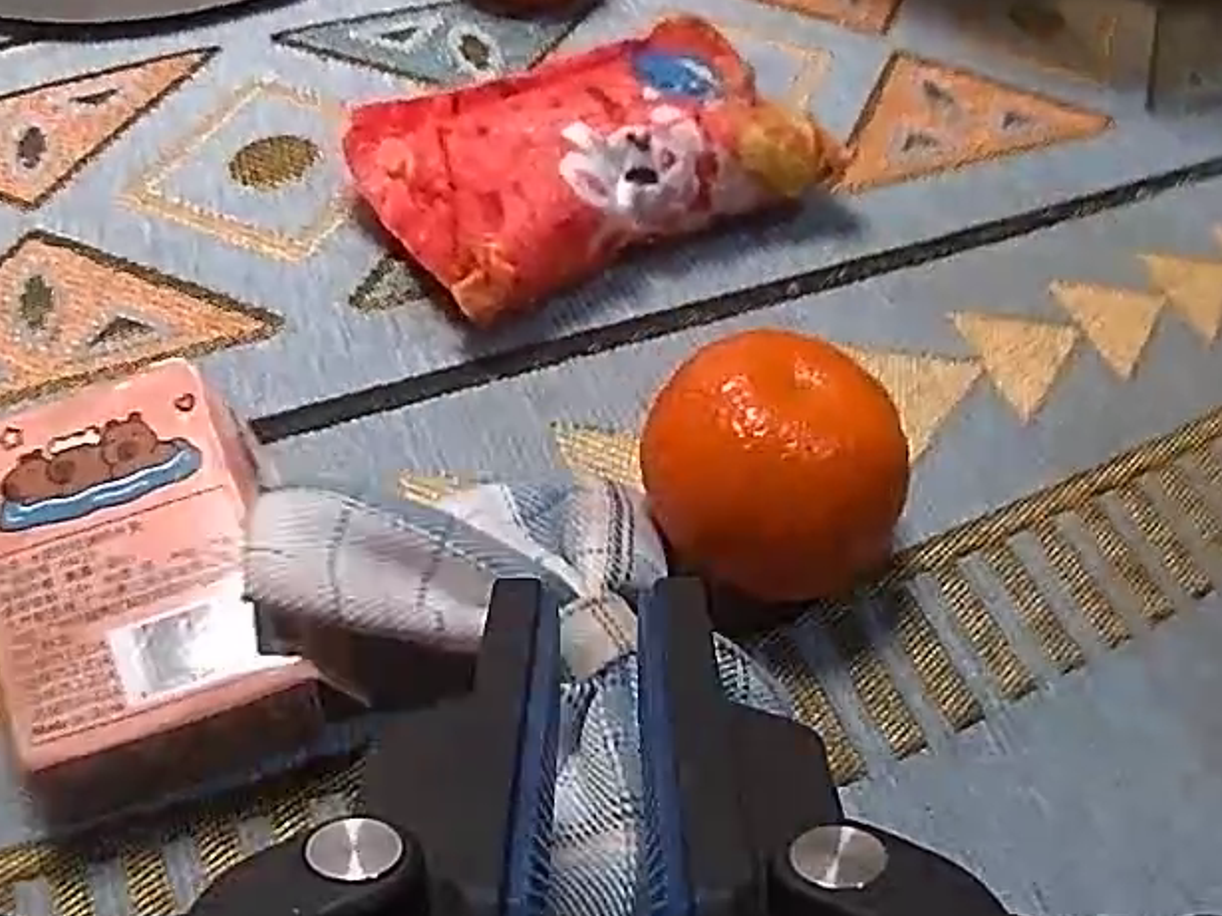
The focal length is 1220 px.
For my lab report, what is the width of the tangerine at [775, 459], in centimeters? Roughly is fine. Answer in JSON. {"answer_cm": 4}
